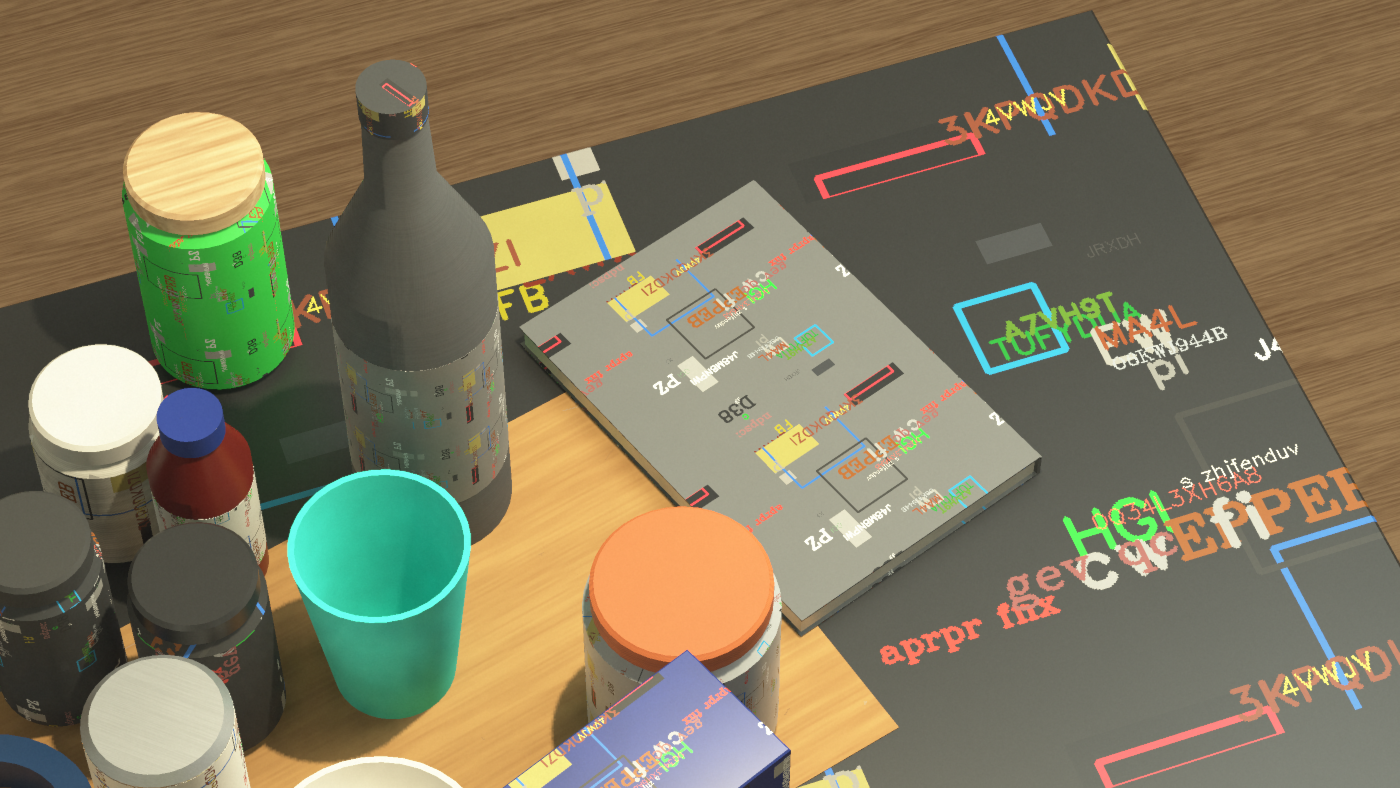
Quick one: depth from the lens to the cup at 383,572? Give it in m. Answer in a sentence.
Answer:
From the look of it, the cup at 383,572 is 1.71 m from the camera.
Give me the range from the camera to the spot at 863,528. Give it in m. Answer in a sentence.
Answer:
The z-distance from the camera to the spot at 863,528 is 1.75 m.
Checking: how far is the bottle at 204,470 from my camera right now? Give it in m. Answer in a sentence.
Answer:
Relative to the camera, the bottle at 204,470 sits at a depth of 1.66 m.
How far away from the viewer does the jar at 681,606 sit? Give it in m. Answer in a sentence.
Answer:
Looking through the camera, the jar at 681,606 is about 1.60 m away.
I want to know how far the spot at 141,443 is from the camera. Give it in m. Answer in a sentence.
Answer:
Along the camera's viewing axis, the spot at 141,443 is 1.69 m out.
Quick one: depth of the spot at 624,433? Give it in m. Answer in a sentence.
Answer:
Relative to the camera, the spot at 624,433 sits at a depth of 1.78 m.
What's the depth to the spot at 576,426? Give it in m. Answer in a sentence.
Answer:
The camera sees the spot at 576,426 at a depth of 1.80 m.
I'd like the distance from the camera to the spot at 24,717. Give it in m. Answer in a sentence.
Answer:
The depth of the spot at 24,717 is 1.70 m.
